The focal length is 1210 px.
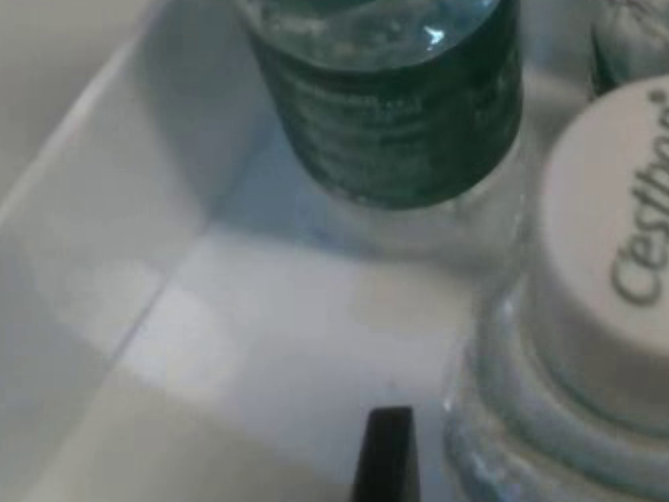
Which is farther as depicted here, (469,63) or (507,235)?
(507,235)

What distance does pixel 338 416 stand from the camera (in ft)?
1.03

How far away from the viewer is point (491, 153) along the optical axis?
0.968ft

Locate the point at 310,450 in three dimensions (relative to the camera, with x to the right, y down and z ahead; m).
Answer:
(-0.006, 0.051, 0.312)

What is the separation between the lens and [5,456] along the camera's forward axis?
0.30m

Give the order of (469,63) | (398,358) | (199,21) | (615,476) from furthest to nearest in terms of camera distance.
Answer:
(398,358) → (199,21) → (469,63) → (615,476)

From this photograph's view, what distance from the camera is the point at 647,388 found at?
12.6 centimetres

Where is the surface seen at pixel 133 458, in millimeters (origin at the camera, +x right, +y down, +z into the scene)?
(-51, 53, 318)

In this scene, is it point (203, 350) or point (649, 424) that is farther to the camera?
point (203, 350)

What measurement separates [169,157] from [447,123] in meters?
0.08

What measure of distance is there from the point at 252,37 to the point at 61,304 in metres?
0.08

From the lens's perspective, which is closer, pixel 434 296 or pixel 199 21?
pixel 199 21

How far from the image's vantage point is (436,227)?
0.32 metres

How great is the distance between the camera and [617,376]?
5.01 inches

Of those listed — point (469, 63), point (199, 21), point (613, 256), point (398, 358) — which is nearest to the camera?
point (613, 256)

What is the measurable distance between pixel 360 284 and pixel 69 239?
0.266ft

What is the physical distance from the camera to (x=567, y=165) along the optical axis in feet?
0.42

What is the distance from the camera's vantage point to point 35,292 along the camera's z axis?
0.28 meters

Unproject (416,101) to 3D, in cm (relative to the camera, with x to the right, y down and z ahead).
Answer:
(1.8, -3.2, 25.9)

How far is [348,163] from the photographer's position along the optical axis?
284mm

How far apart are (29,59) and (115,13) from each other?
0.03 metres

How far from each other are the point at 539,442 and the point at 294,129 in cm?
14.7

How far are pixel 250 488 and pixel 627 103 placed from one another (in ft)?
0.66
